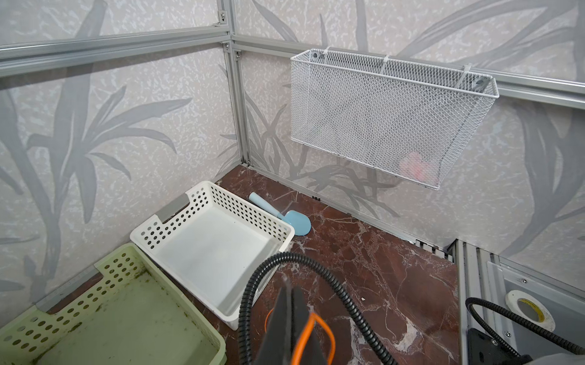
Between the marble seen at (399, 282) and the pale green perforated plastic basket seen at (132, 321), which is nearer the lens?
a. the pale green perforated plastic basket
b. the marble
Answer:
a. the pale green perforated plastic basket
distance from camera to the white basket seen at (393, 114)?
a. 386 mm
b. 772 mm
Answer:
a. 386 mm
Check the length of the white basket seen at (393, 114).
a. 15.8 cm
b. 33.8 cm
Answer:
b. 33.8 cm
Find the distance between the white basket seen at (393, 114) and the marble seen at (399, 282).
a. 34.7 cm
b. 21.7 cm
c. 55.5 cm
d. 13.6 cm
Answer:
a. 34.7 cm
